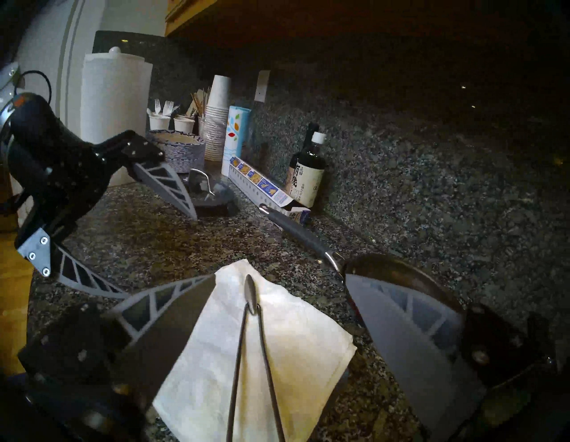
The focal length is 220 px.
[request] the spot at <78, 275> vs the spot at <182, 187>, which is further away
[A] the spot at <182, 187>
[B] the spot at <78, 275>
[reply] A
[request] between the spot at <315, 303> and the spot at <403, 139> which is further from camera
[A] the spot at <315, 303>
[B] the spot at <403, 139>
[reply] B
[request] Is it more than 350 mm from the camera to the spot at <237, 110>?
[A] No
[B] Yes
[reply] B
